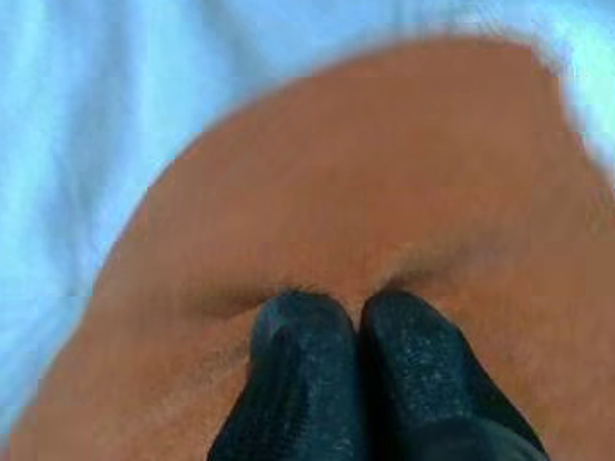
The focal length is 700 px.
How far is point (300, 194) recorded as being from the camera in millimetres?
125

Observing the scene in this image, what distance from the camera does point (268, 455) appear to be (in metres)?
0.06

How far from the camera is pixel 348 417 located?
66 mm

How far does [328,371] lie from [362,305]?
0.02 m

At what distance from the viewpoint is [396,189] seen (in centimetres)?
12.2

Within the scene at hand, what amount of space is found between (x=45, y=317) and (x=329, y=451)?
33.4 cm

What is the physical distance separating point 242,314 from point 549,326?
0.163ft

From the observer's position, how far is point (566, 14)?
863 mm

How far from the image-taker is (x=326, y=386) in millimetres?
68

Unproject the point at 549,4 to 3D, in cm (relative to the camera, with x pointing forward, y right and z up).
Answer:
(87.8, 30.2, 28.2)

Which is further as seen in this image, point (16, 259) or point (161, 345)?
point (16, 259)

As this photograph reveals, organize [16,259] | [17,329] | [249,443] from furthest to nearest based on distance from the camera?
[16,259], [17,329], [249,443]

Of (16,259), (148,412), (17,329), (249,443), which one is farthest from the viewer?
(16,259)

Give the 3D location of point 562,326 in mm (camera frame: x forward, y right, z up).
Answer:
(111, 41, -16)

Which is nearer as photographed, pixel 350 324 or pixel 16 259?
pixel 350 324

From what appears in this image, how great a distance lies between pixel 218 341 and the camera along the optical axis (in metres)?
0.11

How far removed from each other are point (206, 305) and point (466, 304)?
43mm

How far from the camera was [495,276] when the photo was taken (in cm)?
11.4

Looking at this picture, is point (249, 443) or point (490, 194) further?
point (490, 194)

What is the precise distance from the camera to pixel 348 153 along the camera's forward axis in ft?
0.43

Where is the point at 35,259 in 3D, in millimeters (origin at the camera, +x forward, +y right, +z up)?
(432, -169, -18)

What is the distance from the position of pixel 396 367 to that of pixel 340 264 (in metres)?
0.04
